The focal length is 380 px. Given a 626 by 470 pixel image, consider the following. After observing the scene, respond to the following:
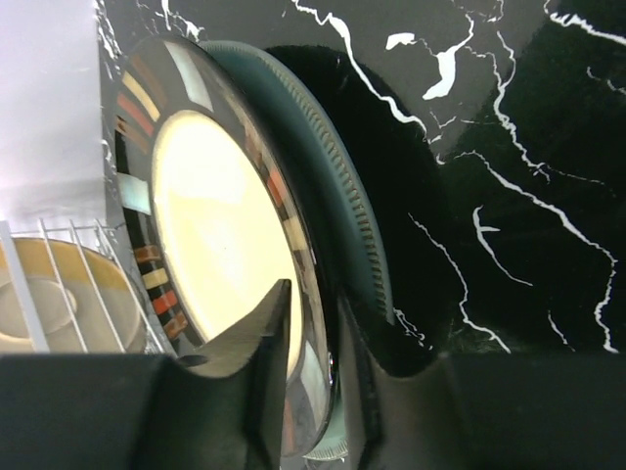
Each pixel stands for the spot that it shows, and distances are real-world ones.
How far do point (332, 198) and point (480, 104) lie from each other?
5.3 centimetres

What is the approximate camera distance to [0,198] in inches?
16.49

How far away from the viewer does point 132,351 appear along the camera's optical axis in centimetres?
39.0

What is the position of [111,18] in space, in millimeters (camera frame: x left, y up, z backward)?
(172, 186, -318)

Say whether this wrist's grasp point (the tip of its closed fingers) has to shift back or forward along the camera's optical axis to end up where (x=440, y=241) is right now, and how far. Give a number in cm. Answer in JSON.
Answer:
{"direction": "back", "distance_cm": 1.8}

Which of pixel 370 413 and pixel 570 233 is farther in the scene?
pixel 570 233

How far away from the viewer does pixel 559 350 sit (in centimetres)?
11.0

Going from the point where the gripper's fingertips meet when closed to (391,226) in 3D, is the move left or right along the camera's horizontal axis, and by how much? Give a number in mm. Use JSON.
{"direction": "right", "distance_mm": 30}

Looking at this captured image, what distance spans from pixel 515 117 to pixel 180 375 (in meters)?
0.10

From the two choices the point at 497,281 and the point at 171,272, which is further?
the point at 171,272

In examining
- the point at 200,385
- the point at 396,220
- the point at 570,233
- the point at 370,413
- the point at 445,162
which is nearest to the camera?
the point at 200,385

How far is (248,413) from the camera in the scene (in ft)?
0.22

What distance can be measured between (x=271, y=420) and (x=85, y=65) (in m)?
0.41

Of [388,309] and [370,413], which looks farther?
[388,309]

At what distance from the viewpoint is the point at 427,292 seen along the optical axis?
140 mm

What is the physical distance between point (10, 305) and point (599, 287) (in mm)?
436

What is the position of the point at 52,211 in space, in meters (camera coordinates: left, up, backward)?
(0.327, 0.034, -0.468)

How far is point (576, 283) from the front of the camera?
10.2 centimetres

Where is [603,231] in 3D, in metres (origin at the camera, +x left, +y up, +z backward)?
(-0.072, 0.002, -0.094)

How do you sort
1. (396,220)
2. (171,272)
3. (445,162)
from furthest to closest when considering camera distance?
(171,272) > (396,220) > (445,162)

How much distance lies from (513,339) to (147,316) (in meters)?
0.37

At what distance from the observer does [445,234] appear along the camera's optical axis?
0.422 feet

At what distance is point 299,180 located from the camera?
132 mm

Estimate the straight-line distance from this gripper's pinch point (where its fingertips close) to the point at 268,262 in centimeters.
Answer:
6.3

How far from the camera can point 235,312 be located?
240mm

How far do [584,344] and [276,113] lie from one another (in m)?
0.12

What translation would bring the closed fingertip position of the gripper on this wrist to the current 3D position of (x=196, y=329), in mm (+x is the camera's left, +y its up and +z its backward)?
(83, -44, -119)
